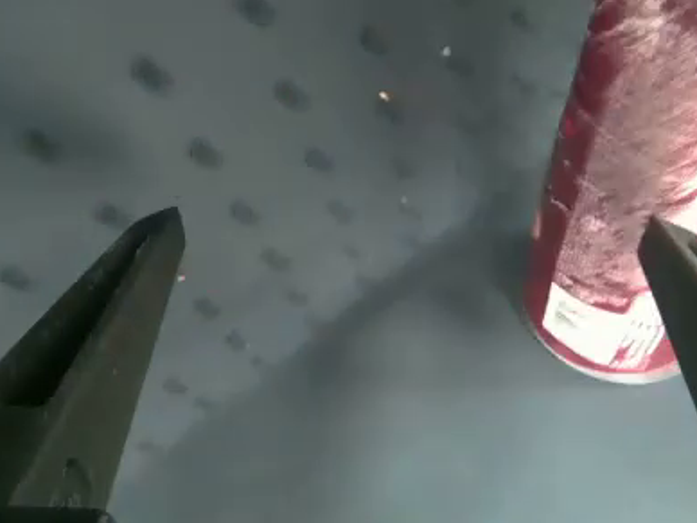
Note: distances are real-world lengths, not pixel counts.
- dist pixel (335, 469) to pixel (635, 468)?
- 0.11 m.
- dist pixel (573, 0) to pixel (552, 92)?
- 0.04 m.
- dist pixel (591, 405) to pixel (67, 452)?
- 0.19 m.
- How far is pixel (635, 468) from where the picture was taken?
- 0.20 m.
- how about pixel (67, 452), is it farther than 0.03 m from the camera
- Yep.
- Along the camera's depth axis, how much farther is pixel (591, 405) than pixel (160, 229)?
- 0.10 m.
